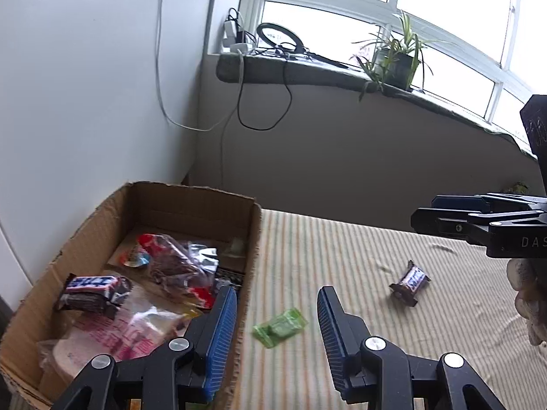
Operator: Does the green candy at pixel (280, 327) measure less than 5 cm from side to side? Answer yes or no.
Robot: yes
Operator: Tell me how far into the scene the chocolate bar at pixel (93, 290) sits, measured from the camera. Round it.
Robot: 16 cm
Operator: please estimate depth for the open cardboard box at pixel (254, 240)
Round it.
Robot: 25 cm
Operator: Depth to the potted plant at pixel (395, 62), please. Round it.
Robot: 58 cm
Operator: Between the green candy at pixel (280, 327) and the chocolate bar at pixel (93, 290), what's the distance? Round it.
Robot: 17 cm
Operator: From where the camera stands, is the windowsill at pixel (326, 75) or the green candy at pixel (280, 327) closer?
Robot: the green candy
